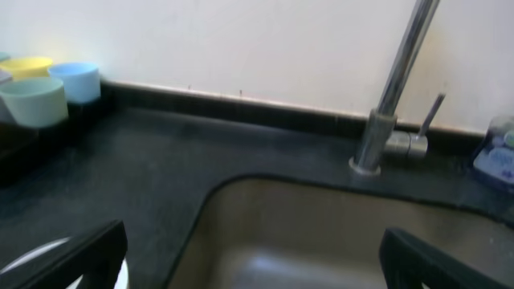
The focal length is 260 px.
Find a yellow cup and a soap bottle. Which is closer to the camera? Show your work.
Yellow cup: pixel (26, 67), depth ≈ 46.4 cm
Soap bottle: pixel (493, 157), depth ≈ 39.6 cm
Comparison: 39.6 < 46.4
Answer: soap bottle
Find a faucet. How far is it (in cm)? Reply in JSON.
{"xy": [384, 140], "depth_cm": 37.4}
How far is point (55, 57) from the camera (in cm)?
50.9
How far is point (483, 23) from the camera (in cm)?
38.0
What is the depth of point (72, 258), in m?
0.071
